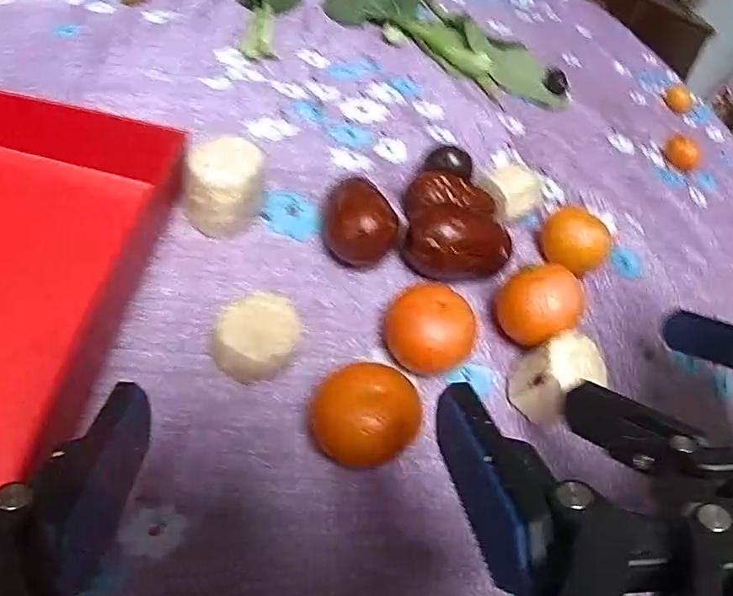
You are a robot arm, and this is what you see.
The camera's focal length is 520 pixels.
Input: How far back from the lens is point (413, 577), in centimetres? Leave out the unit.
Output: 15
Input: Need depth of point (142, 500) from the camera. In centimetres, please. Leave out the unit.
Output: 14
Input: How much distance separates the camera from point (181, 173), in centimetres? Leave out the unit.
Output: 20
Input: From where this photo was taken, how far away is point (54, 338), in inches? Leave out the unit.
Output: 6
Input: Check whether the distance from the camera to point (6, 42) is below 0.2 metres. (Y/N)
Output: N
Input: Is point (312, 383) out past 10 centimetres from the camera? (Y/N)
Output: Y
